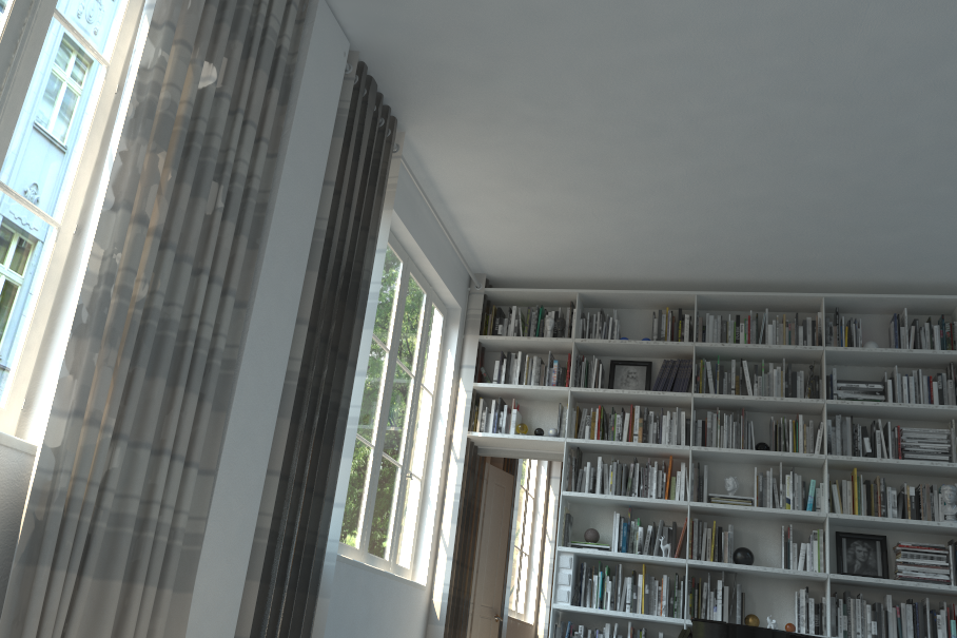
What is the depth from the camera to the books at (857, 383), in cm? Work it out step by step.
Edges: (837, 384), (883, 384)
Physical size across the view: about 31.2 cm
Size in the image = 883 - 837 = 46 px
Focal length: about 930 px
Depth = focal length * physical size / size in the image = 930 * 31.2 / 46 = 630.8 cm
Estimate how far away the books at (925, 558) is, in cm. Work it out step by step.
Edges: (896, 557), (947, 560)
Physical size across the view: about 32.1 cm
Size in the image = sqrt((947 - 896)^2 + (560 - 557)^2) = 51 px
Depth = focal length * physical size / size in the image = 930 * 32.1 / 51 = 585.4 cm
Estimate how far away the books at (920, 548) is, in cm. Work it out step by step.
Edges: (894, 547), (947, 549)
Physical size across the view: about 33.0 cm
Size in the image = sqrt((947 - 894)^2 + (549 - 547)^2) = 53 px
Depth = focal length * physical size / size in the image = 930 * 33.0 / 53 = 579.1 cm
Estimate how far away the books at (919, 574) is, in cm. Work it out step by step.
Edges: (895, 574), (949, 576)
Physical size across the view: about 33.5 cm
Size in the image = sqrt((949 - 895)^2 + (576 - 574)^2) = 54 px
Depth = focal length * physical size / size in the image = 930 * 33.5 / 54 = 576.9 cm
